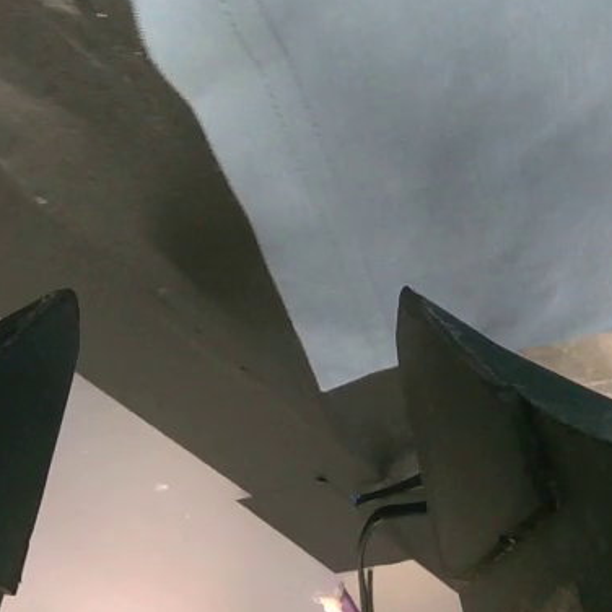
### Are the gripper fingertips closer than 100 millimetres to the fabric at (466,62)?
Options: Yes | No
Yes

